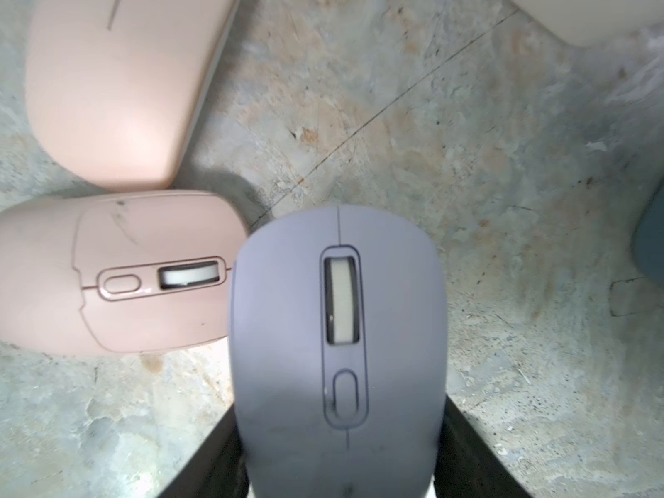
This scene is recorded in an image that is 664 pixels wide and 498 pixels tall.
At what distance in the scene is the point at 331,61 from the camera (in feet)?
0.405

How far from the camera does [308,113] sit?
0.413 ft

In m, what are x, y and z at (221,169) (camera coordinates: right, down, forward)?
(-0.050, -0.034, 0.127)

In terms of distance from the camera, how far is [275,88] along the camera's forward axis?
12.4 cm

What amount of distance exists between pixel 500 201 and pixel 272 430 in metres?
0.134

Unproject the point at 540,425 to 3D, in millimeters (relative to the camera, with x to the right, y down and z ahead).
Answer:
(118, 93, 156)

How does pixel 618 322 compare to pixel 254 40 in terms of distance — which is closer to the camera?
pixel 254 40

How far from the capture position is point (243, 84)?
4.83 inches

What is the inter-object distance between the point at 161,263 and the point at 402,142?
0.361ft

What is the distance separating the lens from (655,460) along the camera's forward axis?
0.164 metres

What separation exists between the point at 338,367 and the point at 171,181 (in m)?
0.098

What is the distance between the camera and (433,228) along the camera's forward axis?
0.136 m

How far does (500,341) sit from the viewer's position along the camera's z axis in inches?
5.79

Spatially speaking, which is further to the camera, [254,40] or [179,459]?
[179,459]

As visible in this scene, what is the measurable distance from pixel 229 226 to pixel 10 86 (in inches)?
4.33

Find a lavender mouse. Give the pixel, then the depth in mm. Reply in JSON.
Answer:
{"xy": [338, 345], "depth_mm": 71}

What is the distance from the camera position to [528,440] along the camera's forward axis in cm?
15.6

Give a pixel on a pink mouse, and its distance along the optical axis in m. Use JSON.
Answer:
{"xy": [107, 275], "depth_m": 0.094}
